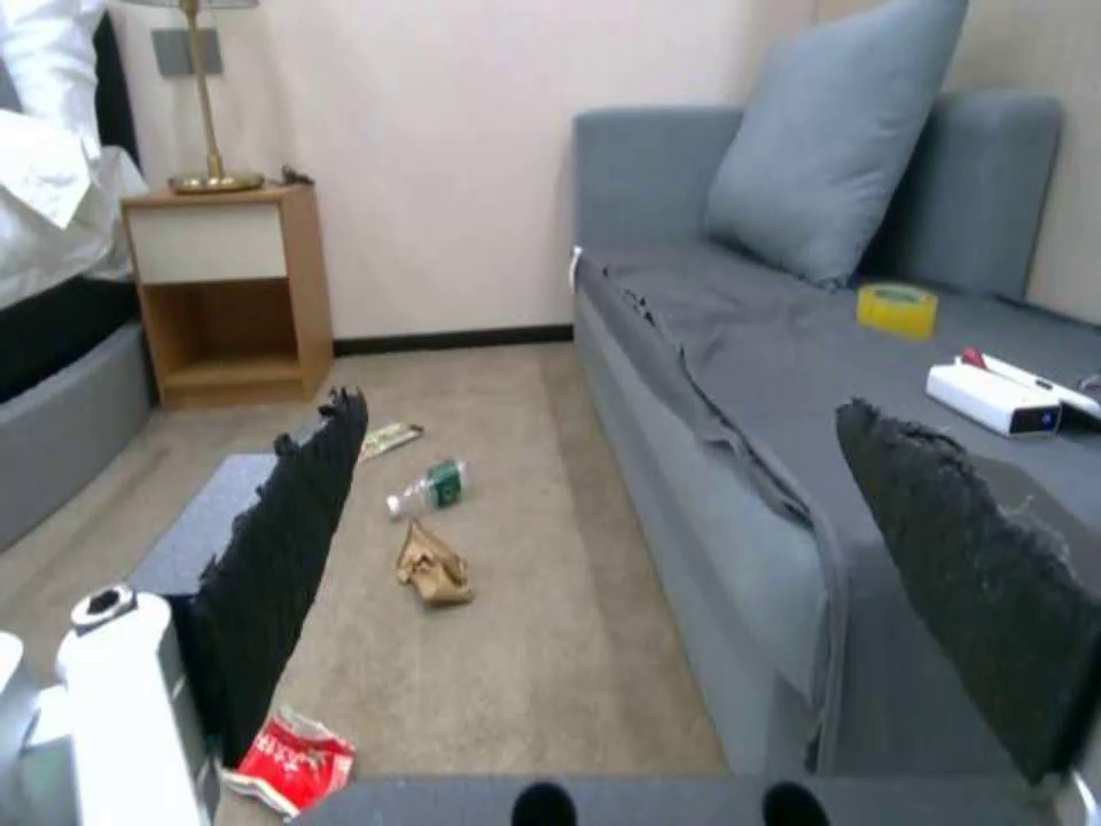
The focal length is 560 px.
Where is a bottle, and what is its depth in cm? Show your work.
Pixel: (445, 483)
Endpoints: (388, 510), (468, 474)
Span in the image = sqrt((468 - 388)**2 + (510 - 474)**2) = 88 px
True span ~ 17.2 cm
Distance = focal length * true span / span in the image = 560 * 17.2 / 88 = 109.5 cm
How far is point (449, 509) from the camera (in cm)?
115.3
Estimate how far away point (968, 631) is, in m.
0.081
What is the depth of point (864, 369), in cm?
78.5
